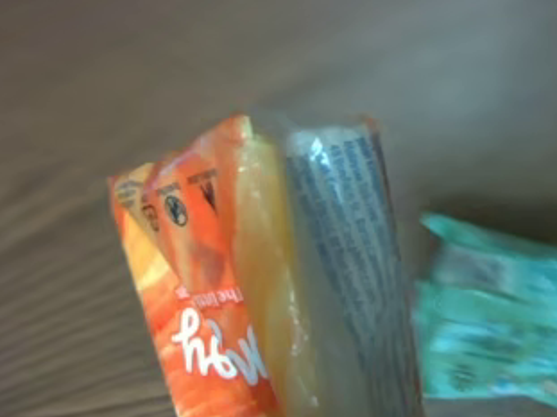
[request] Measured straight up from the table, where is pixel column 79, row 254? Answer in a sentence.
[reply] Measured up from the table, pixel column 79, row 254 is at 0.0 centimeters.
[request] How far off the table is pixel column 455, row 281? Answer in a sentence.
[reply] Relative to the table, the height of pixel column 455, row 281 is 1.7 centimeters.
